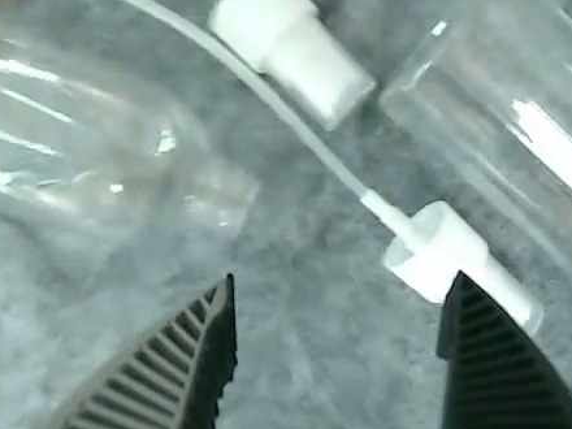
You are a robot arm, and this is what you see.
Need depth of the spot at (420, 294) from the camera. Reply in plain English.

The camera is separated from the spot at (420, 294) by 16.9 centimeters.

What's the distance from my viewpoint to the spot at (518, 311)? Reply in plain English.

The camera is separated from the spot at (518, 311) by 16.8 centimeters.

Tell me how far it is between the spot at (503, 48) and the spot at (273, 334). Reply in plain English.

The actual distance between the spot at (503, 48) and the spot at (273, 334) is close to 10.4 centimeters.

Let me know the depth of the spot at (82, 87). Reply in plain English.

The spot at (82, 87) has a depth from the camera of 17.6 centimeters.

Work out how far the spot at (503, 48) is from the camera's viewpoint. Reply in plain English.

From the viewpoint of this photo, the spot at (503, 48) is 16.1 centimeters away.

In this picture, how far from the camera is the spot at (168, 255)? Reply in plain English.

The distance between the lens and the spot at (168, 255) is 17.6 centimeters.

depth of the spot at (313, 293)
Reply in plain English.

Seen from the camera, the spot at (313, 293) lies at a depth of 17.3 centimeters.

